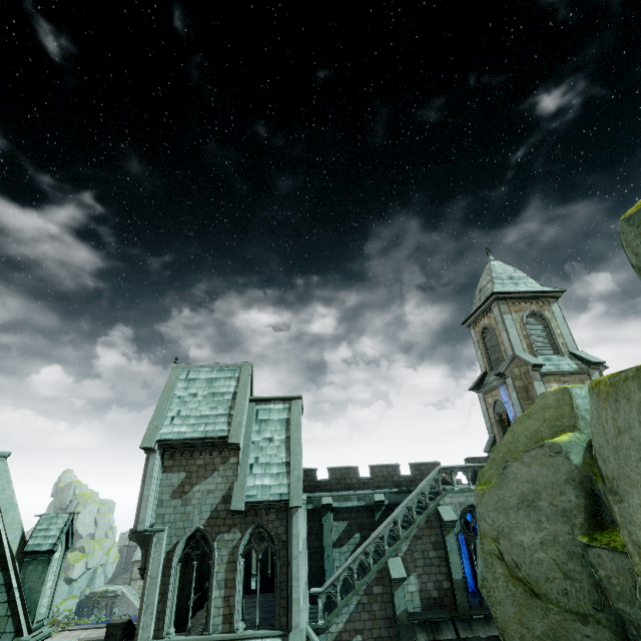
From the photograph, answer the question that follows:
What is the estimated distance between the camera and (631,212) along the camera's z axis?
12.1 feet

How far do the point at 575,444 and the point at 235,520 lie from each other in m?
15.9

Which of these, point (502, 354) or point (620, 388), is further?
point (502, 354)

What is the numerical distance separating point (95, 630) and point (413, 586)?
4069 cm

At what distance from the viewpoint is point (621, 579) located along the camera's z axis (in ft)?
19.3

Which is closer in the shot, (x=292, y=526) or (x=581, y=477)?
(x=581, y=477)

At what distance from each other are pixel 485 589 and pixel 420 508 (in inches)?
466

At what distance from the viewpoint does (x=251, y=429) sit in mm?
20234

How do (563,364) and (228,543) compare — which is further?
(563,364)

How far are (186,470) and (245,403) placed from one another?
15.6ft

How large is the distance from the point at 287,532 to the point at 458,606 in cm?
911

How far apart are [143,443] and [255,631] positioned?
35.1 ft

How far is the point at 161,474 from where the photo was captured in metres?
17.8

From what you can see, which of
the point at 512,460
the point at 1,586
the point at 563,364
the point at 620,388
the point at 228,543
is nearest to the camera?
the point at 620,388

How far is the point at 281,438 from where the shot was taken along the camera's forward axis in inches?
787

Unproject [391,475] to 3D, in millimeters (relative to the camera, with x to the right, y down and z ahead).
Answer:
(5363, 11753, 24344)

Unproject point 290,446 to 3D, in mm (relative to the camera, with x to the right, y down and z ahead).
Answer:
(-1788, 7605, 19391)

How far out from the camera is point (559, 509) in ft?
24.6

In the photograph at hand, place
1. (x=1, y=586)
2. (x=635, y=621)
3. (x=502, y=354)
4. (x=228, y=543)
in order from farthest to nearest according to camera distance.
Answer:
(x=502, y=354) → (x=228, y=543) → (x=1, y=586) → (x=635, y=621)

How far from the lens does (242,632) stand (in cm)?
1495

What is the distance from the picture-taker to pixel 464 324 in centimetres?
2962

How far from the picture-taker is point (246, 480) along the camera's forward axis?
1781cm

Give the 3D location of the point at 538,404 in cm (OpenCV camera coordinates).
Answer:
(666, 256, 980)
